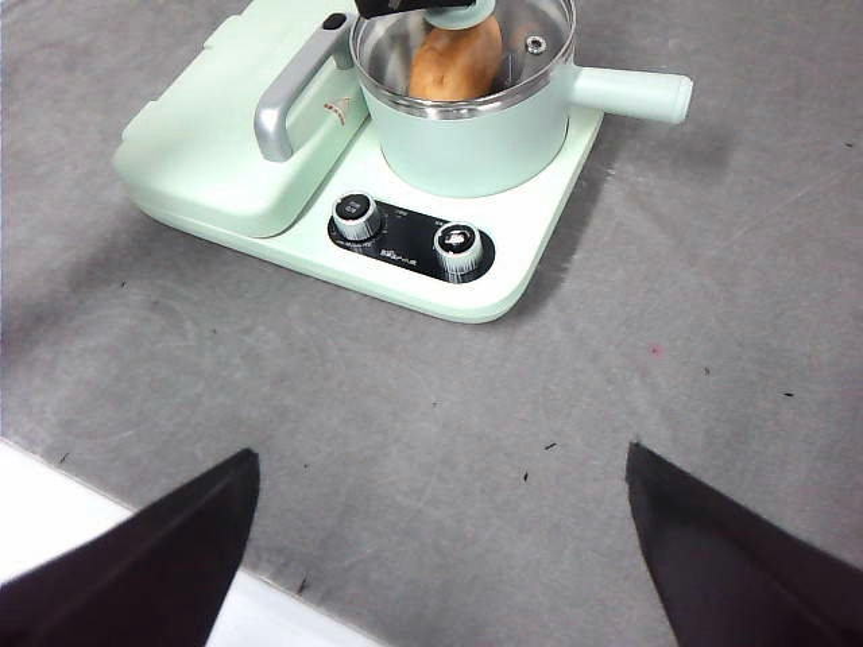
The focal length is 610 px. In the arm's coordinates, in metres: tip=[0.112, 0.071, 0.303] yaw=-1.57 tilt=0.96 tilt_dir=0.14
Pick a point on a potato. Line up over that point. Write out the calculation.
Potato: at (457, 61)
Going straight down, the gripper lands at: (534, 635)
Error right in the picture: about -0.019 m
Error up in the picture: about 0.344 m
Picture right, in the arm's axes = (cos(yaw), sin(yaw)) = (cos(-1.57), sin(-1.57)) = (0.001, -1.000)
Picture up, in the arm's axes = (-sin(yaw), cos(yaw)) = (1.000, 0.001)
Move = error right * picture right + error up * picture up = -0.019 * (0.001, -1.000) + 0.344 * (1.000, 0.001) = (0.344, 0.019) m
Target = tip + move = (0.112, 0.071) + (0.344, 0.019) = (0.456, 0.090) m
Distance to move = sqrt(0.344^2 + 0.019^2) = 0.345 m
Already lined up (within 0.02 m)? 0.345 >= 0.02, so no
